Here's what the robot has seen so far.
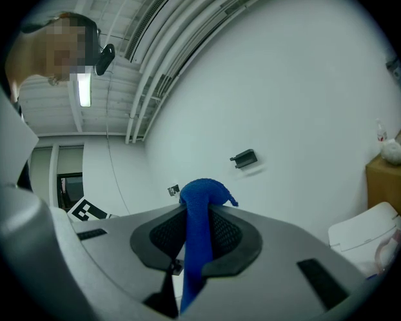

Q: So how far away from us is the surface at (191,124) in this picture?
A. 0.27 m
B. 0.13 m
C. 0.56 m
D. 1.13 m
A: D
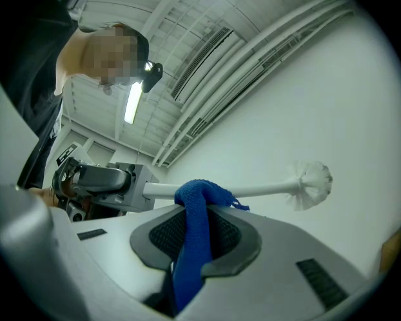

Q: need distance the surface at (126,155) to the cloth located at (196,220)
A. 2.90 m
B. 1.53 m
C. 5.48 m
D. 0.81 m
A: A
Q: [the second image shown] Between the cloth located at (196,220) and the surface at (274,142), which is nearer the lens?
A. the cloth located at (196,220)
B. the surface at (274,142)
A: A
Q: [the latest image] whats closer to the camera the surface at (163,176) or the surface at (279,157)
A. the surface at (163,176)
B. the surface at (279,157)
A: B
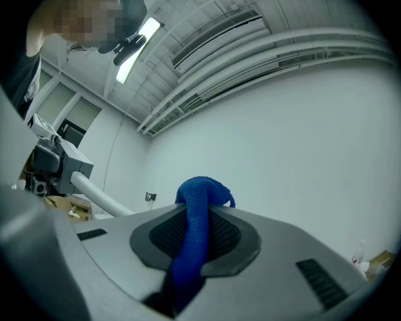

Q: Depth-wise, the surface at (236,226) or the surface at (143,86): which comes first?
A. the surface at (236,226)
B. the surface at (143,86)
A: A
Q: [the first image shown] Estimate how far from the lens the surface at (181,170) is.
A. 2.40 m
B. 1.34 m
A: B
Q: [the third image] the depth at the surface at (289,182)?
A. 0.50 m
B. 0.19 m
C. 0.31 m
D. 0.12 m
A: A
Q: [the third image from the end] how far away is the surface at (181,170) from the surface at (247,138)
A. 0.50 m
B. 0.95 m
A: B
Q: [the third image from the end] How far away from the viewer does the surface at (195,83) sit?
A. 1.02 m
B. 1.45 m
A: A
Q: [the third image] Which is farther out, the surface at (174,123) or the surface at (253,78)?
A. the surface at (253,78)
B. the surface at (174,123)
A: B
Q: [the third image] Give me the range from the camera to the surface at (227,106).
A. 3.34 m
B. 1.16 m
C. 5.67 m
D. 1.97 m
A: B
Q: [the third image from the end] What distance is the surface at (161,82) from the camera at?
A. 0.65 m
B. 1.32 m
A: B
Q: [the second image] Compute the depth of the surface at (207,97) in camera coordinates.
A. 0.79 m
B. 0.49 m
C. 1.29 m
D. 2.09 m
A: C
